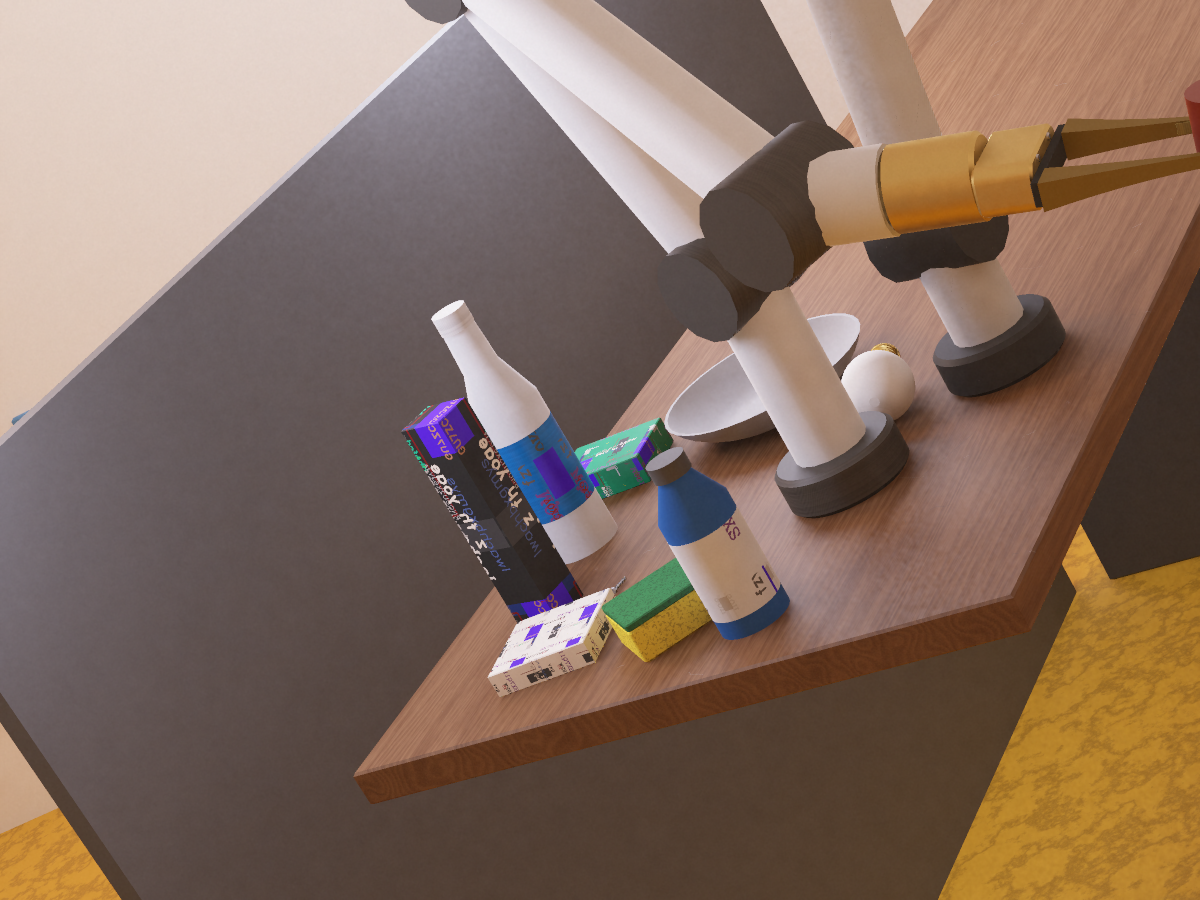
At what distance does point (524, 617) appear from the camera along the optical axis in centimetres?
227.2

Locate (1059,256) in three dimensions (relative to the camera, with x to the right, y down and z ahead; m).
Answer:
(0.385, -0.162, 2.398)

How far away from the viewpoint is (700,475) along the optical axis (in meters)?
2.020

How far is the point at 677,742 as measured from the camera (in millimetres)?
3033

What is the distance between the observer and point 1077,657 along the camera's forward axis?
374.1 cm

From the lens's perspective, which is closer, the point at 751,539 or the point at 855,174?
the point at 855,174

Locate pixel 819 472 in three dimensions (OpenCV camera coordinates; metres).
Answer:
(0.164, 0.017, 2.143)

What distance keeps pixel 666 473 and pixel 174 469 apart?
2.169 ft

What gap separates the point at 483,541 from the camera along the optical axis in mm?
2246

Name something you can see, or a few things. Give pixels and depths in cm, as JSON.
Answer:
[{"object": "box", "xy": [490, 509], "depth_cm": 221.8}]

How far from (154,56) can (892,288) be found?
239.9cm

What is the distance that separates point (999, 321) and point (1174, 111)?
48.0cm

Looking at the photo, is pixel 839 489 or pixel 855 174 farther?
pixel 839 489

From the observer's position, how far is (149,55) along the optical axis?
15.346 feet

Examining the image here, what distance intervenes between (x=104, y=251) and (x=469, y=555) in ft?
7.109

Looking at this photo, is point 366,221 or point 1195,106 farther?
point 366,221

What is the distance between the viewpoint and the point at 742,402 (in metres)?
2.470

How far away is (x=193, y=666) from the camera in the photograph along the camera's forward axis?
8.098 ft
